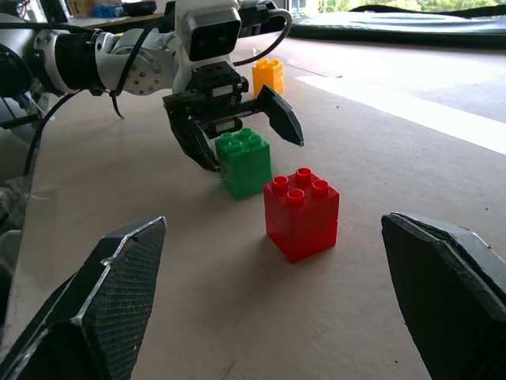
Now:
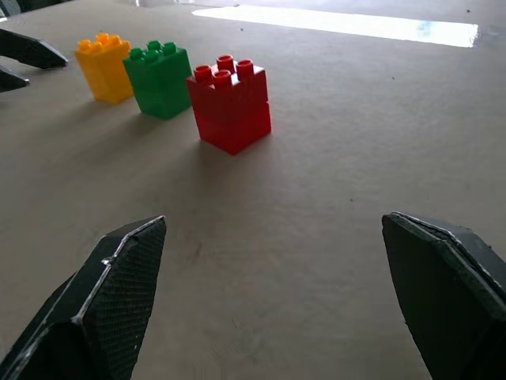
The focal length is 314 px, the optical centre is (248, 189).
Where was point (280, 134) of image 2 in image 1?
[343, 251]
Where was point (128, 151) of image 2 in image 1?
[200, 228]
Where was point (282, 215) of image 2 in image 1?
[319, 355]
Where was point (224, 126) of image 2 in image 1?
[288, 234]
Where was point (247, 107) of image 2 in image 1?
[314, 221]
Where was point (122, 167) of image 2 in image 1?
[191, 245]
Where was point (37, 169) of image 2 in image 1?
[125, 225]
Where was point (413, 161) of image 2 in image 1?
hidden
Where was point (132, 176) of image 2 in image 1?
[196, 258]
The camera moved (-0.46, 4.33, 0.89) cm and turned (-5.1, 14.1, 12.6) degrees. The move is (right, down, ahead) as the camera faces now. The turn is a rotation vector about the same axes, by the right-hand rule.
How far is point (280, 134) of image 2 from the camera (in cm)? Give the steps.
Same point in image 1: (343, 251)
Lens distortion: small
Corrected for the turn = (343, 251) rotated by (5.1, -14.1, -12.6) degrees = (270, 208)
Parallax in y = 208 - 134 = 74 px
Pixels from centre = 208 - 189 = 19 px
Depth = (focal length * move down - pixels from centre * move ahead) / parallax = (314 * 4.33 - 19 * 0.89) / 74 = (1359.62 - 16.91) / 74 = 1342.71 / 74 = 18.1 cm
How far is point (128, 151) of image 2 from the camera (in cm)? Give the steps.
Same point in image 1: (200, 228)
Lens distortion: small
Corrected for the turn = (200, 228) rotated by (5.1, -14.1, -12.6) degrees = (125, 221)
Parallax in y = 221 - 151 = 70 px
Pixels from centre = 221 - 189 = 32 px
Depth = (focal length * move down - pixels from centre * move ahead) / parallax = (314 * 4.33 - 32 * 0.89) / 70 = (1359.62 - 28.48) / 70 = 1331.14 / 70 = 19.0 cm
